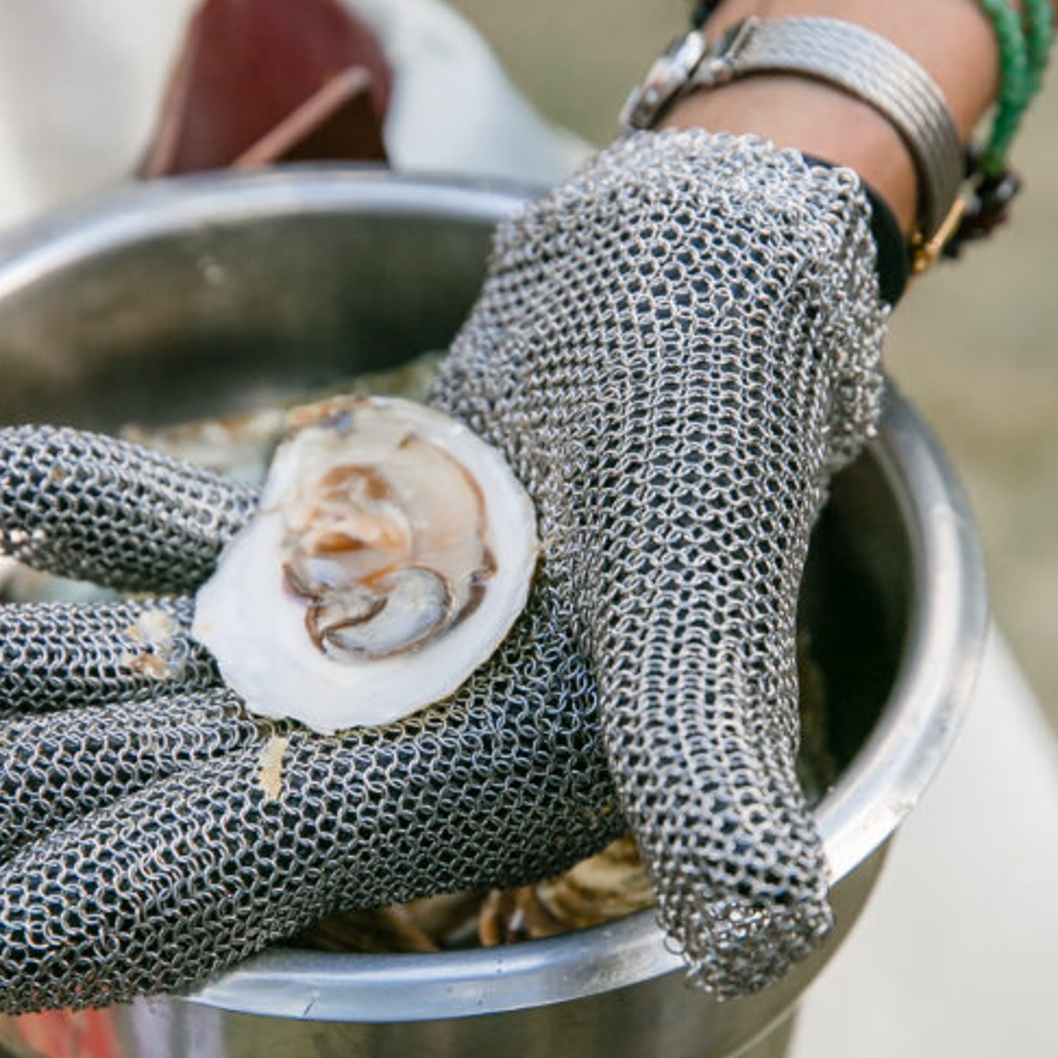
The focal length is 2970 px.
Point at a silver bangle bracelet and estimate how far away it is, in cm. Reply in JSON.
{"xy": [837, 68], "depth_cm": 53.7}
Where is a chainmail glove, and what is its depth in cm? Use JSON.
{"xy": [499, 780], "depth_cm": 46.6}
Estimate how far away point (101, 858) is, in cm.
44.0
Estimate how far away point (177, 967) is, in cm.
44.2
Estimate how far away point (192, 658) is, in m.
0.486
